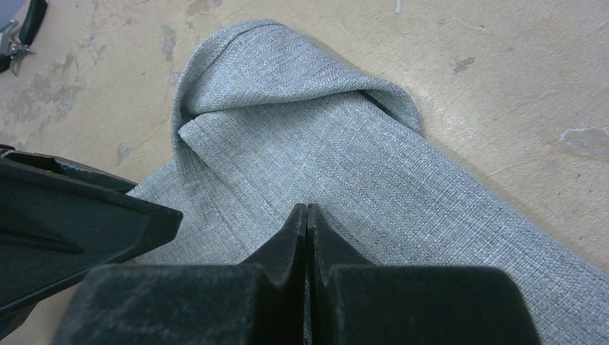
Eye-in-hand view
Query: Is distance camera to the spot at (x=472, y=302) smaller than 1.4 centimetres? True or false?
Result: False
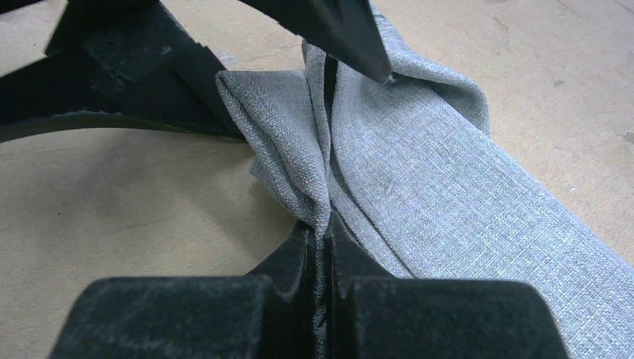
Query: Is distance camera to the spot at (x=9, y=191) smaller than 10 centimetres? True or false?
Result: False
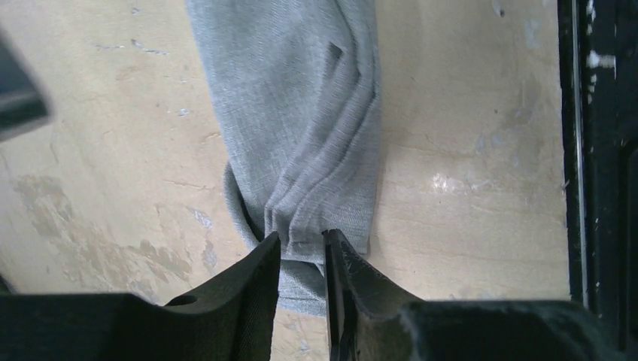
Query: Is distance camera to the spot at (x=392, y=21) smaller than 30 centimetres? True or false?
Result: True
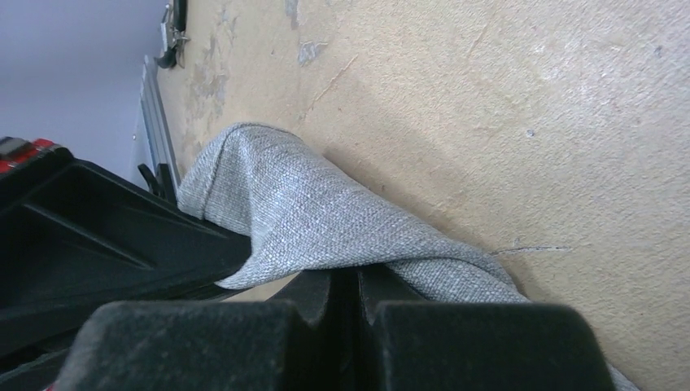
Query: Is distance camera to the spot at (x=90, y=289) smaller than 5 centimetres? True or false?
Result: False
